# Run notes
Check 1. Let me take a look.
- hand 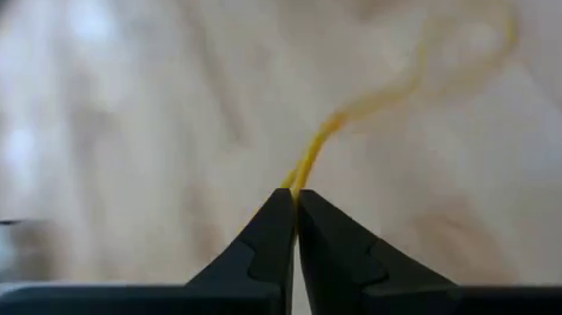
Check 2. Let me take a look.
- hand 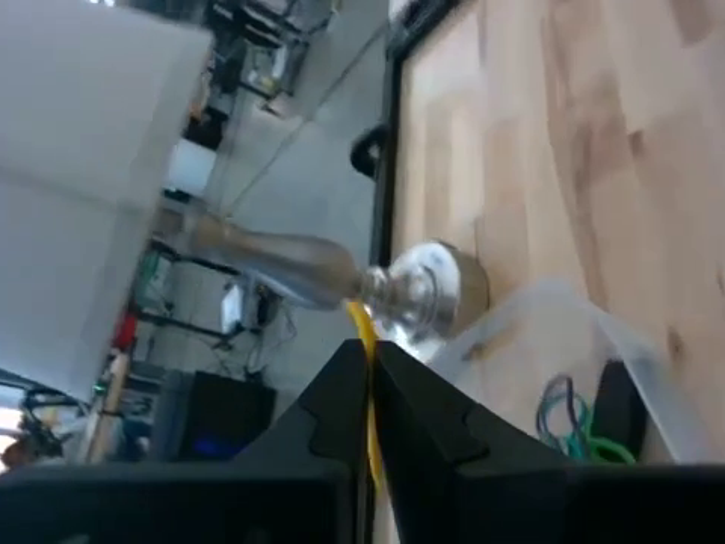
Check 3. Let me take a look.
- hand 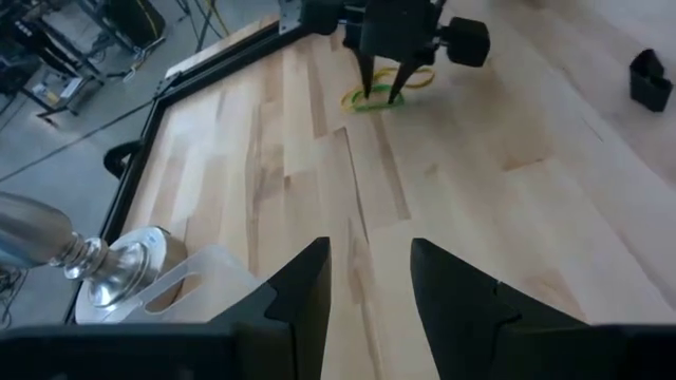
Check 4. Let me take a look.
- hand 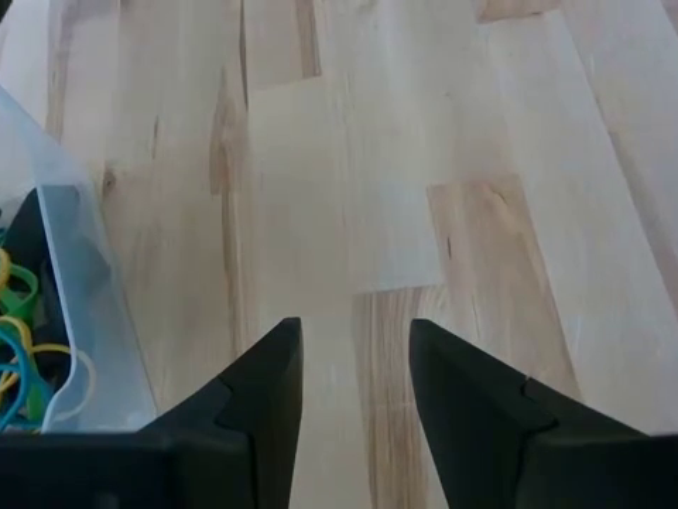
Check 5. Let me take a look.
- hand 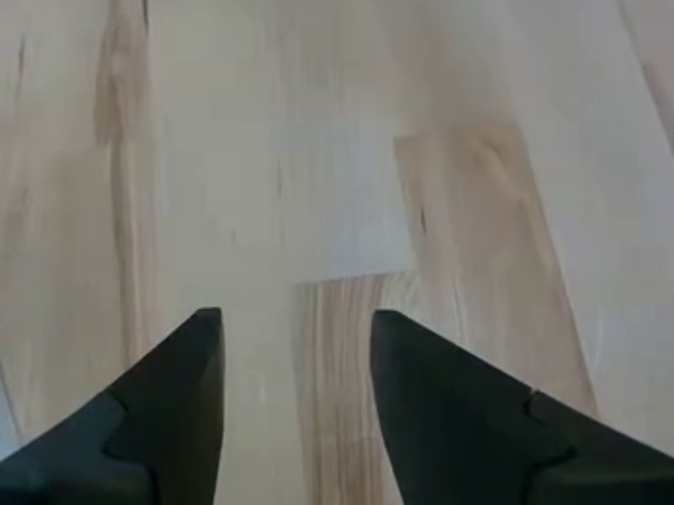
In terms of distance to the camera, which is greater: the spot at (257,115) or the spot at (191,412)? the spot at (257,115)
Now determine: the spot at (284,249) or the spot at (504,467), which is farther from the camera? the spot at (284,249)
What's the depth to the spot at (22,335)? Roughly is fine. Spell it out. two hundred ten millimetres
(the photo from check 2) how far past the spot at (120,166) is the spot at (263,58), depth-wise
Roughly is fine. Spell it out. four thousand three hundred fifty-six millimetres
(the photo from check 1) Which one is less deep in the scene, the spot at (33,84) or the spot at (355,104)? the spot at (355,104)
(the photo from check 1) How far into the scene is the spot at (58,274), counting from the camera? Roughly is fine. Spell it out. three hundred thirty-two millimetres
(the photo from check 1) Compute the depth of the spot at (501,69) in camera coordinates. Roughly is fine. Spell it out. one hundred fifty-five millimetres
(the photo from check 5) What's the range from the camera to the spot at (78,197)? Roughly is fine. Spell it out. two hundred twenty-five millimetres
